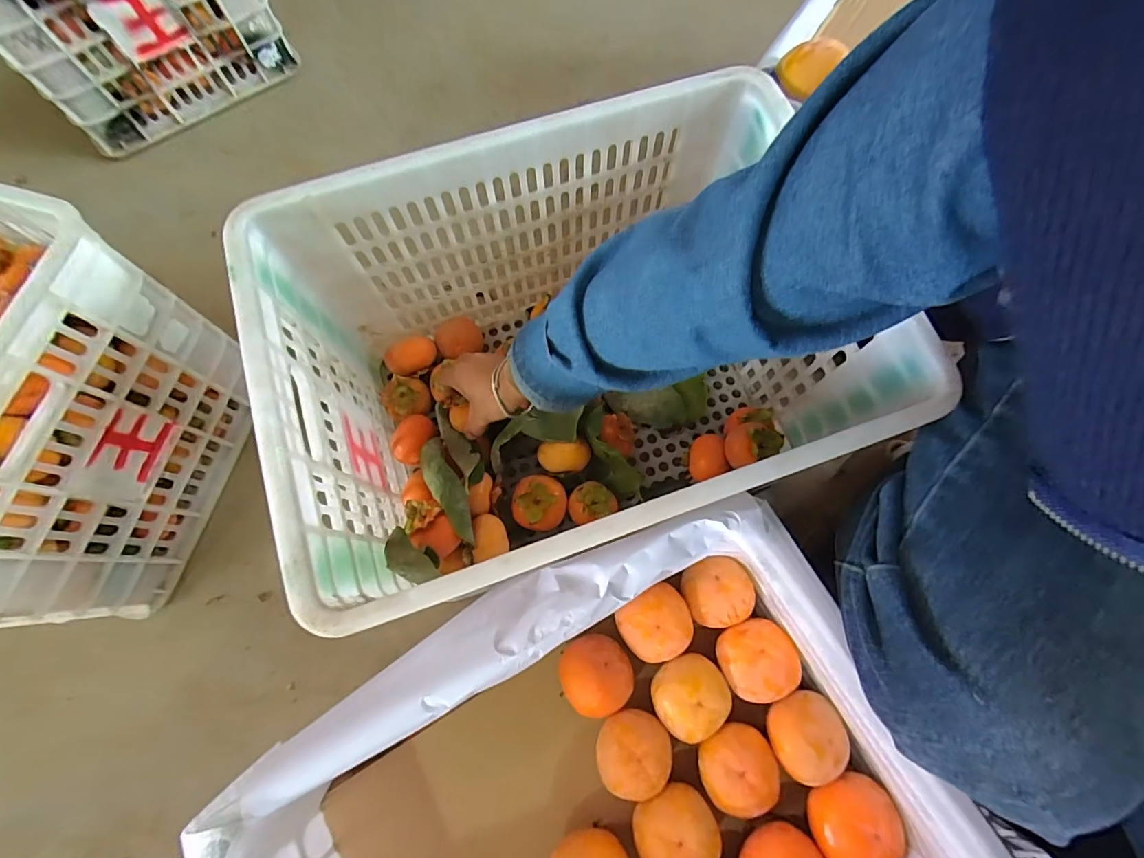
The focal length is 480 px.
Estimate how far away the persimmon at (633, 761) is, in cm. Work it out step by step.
Endpoints: (633, 708), (633, 802)
True size ≈ 7.4 cm
Size in pixels = 802 - 708 = 94 px
Depth = focal length × true size / size in pixels = 480 × 7.4 / 94 = 37.8 cm
